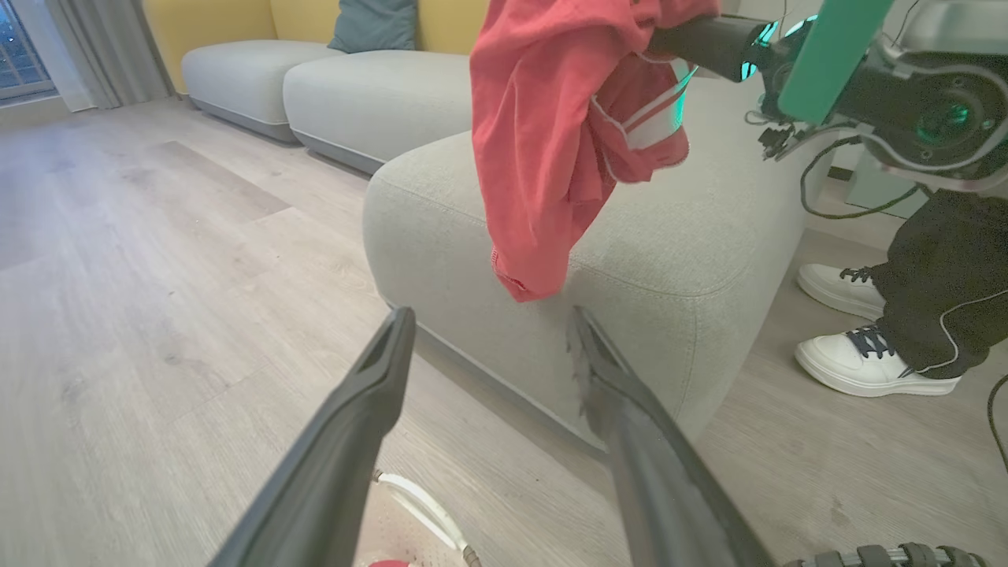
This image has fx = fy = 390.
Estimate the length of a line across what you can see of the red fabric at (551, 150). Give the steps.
Physical size ≈ 12.9 cm
Edge pixels: (475, 150), (687, 150)
Apparent size = 687 - 475 = 212 px
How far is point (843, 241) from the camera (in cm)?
110.0
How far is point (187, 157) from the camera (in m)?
1.627
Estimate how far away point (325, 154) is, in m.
1.495
